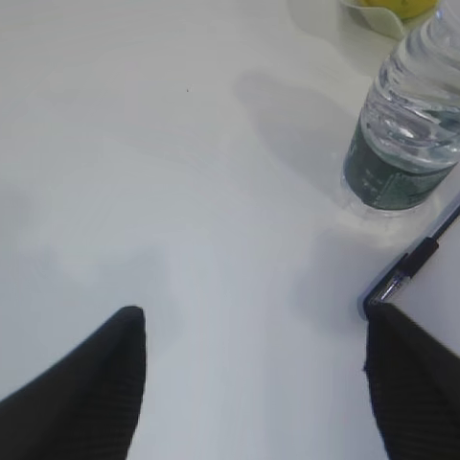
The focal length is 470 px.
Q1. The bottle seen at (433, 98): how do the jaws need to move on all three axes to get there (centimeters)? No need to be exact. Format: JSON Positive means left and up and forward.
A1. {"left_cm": -8, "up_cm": 5, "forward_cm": 11}

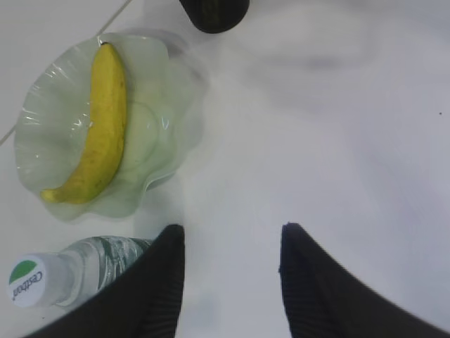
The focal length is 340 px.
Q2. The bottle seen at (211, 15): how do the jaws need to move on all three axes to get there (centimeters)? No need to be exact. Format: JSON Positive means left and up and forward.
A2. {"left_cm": 2, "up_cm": 8, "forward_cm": 33}

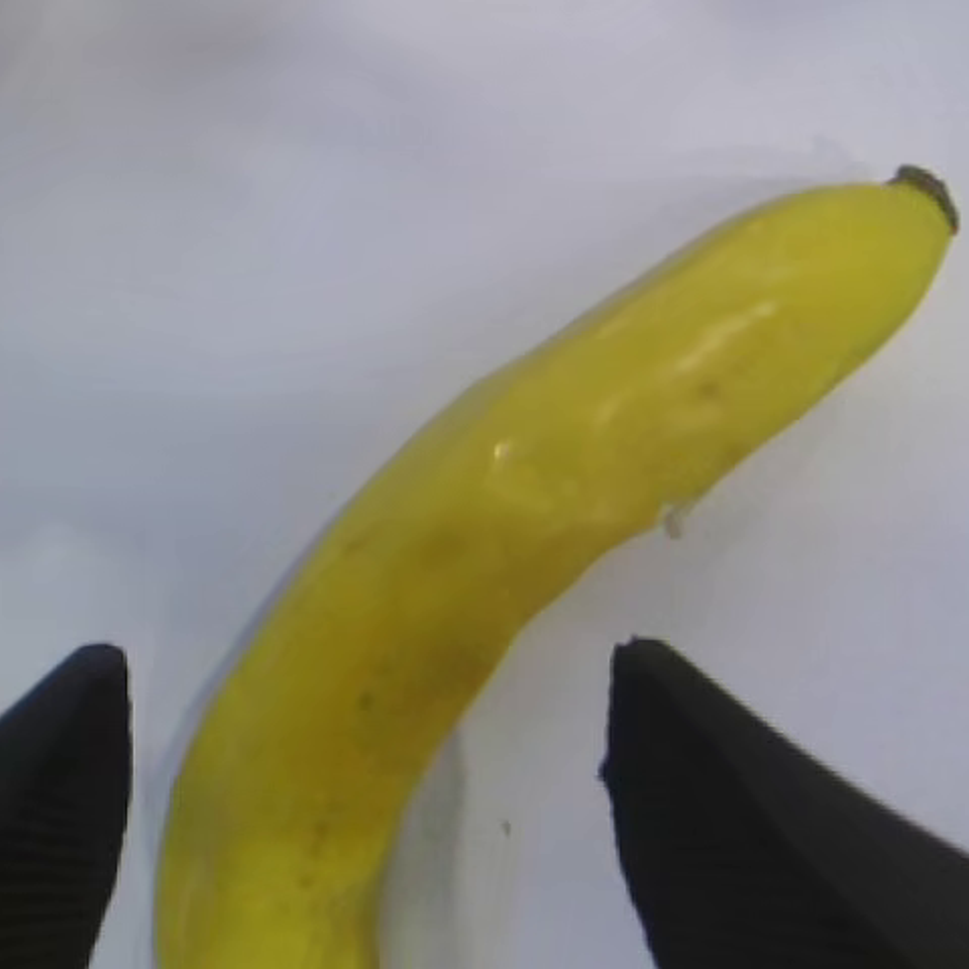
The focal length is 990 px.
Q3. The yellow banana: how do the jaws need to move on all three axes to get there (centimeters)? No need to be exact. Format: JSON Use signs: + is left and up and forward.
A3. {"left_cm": -3, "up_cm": 2, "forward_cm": 3}

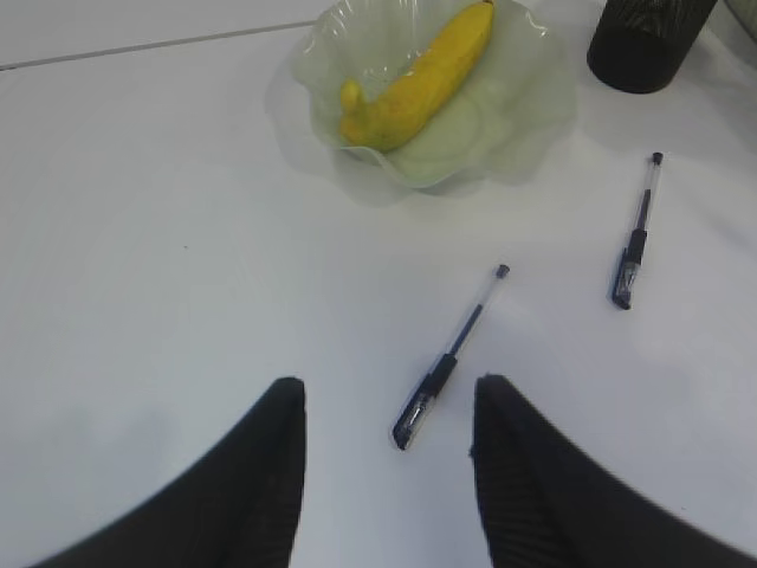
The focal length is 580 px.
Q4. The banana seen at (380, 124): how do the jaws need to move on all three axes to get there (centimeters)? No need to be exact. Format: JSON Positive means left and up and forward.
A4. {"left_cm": 0, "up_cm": 1, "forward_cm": 33}

